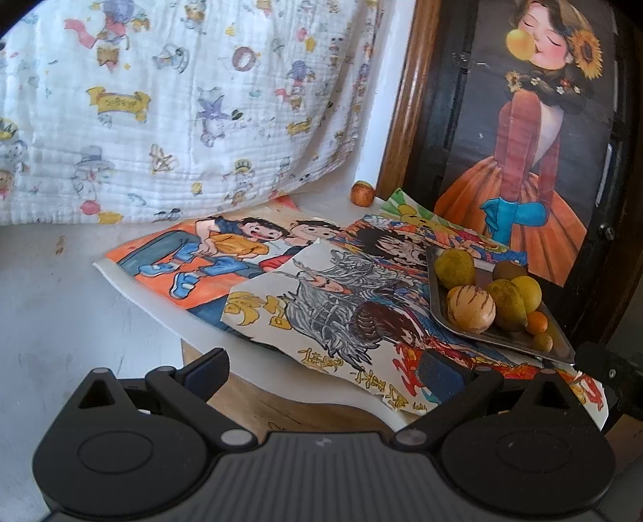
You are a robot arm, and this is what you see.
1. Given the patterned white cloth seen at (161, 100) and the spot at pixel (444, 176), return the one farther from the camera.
spot at pixel (444, 176)
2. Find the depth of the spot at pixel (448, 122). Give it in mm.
859
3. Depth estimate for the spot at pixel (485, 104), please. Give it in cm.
77.7
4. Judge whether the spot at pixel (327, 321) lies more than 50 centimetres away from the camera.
No.
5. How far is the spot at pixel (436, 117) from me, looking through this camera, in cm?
87.0
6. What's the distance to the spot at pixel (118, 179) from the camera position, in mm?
226
